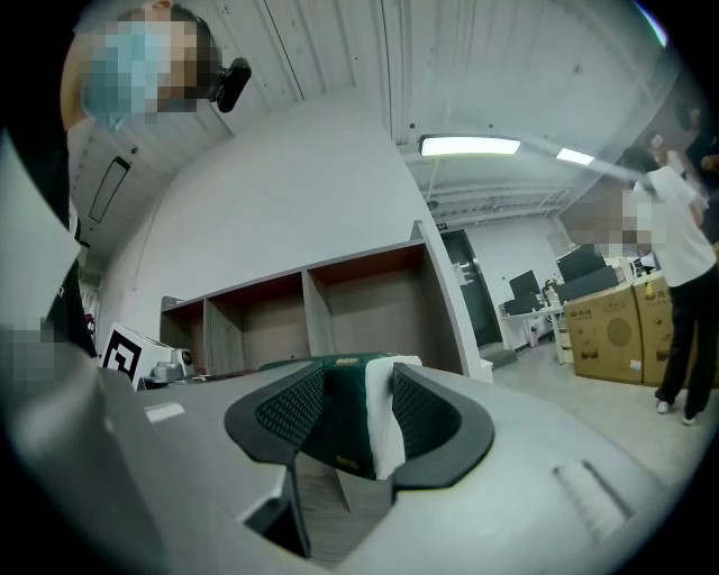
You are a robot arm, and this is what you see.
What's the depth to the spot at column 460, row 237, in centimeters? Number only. 321.3
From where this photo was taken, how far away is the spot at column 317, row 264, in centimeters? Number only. 33.2
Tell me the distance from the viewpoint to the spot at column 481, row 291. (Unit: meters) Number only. 2.859
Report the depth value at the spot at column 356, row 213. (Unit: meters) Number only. 0.517
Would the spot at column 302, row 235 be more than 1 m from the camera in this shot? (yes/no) No.
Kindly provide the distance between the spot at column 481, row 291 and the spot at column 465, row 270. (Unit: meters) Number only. 0.516
